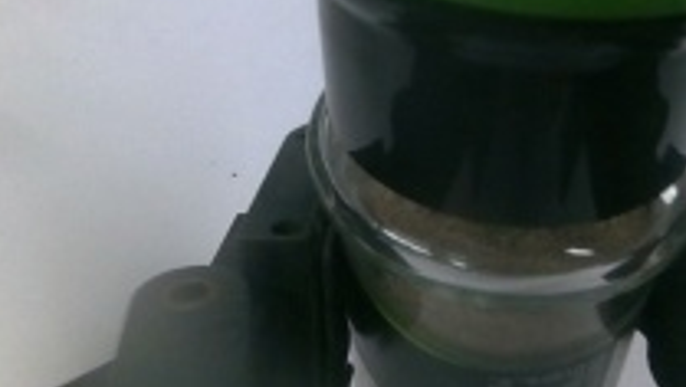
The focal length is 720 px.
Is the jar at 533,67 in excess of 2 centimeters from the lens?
Yes.
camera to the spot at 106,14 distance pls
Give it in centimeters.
24.5
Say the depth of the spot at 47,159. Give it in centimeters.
19.4
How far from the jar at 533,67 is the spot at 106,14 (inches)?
8.9
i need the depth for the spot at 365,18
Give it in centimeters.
4.8
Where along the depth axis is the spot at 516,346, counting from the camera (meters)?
0.064
